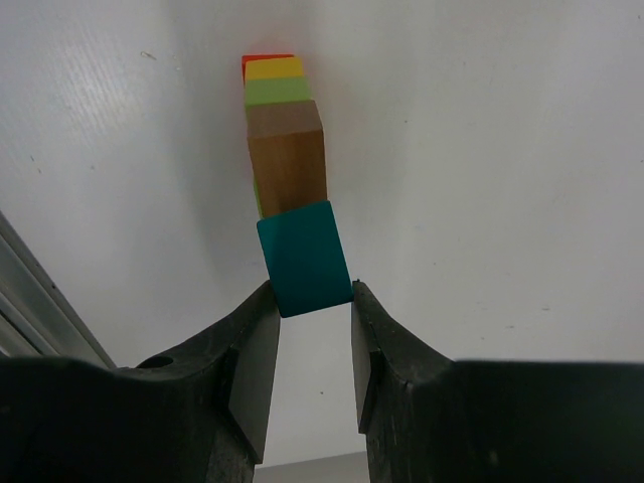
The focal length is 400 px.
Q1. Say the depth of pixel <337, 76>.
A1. 7.9 inches

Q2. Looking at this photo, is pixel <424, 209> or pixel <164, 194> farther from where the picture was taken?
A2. pixel <424, 209>

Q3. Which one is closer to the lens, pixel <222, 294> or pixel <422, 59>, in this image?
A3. pixel <422, 59>

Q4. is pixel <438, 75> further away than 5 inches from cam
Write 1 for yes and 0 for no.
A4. 1

